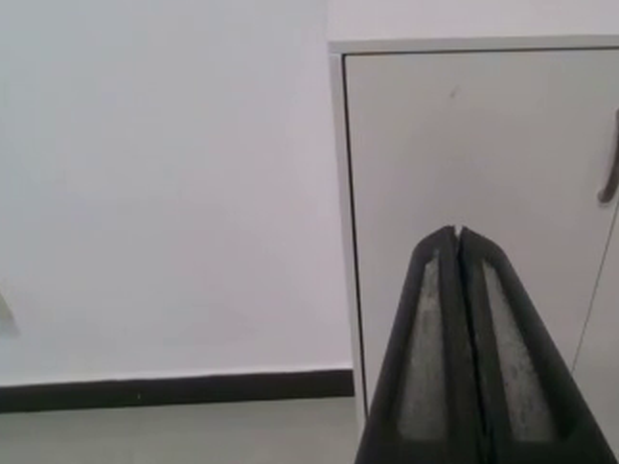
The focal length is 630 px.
Tell me the distance between the camera and the point at <52, 409>. A rough figure will do. -> approximately 1.21 metres
If I drew a straight line from the point at <531, 186> to the point at <334, 242>, how long would it be? A rough figure will do. -> approximately 0.43 metres
What's the range from the camera to the point at <324, 305>? A rough figure will do. -> approximately 1.04 metres
Is the point at <527, 213> more remote from the camera than the point at <129, 160>? -> nope
